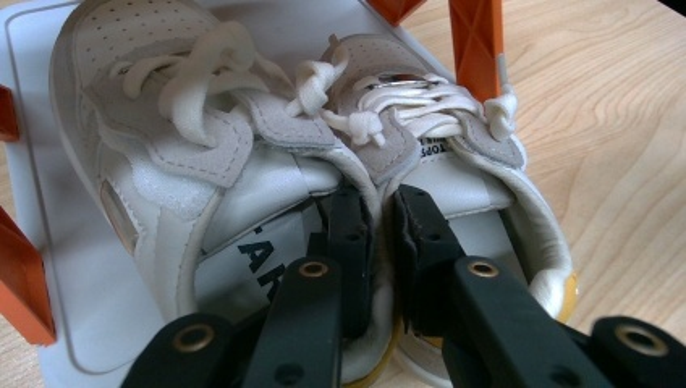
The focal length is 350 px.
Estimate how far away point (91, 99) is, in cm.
9.7
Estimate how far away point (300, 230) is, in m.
0.11
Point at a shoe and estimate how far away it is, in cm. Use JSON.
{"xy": [212, 172], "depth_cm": 8.4}
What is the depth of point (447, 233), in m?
0.08
